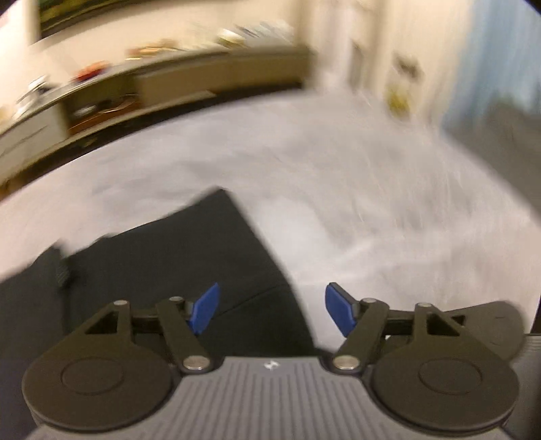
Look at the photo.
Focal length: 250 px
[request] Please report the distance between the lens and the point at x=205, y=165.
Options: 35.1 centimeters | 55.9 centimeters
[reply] 35.1 centimeters
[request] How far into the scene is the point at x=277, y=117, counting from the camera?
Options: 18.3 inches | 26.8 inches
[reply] 18.3 inches
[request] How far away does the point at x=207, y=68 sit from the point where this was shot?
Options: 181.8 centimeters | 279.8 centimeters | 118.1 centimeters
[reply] 118.1 centimeters
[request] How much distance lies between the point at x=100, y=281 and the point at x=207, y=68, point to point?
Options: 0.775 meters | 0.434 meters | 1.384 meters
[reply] 1.384 meters
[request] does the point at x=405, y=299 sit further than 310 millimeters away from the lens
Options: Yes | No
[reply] No
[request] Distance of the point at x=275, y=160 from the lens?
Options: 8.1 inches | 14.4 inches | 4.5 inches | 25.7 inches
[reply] 14.4 inches
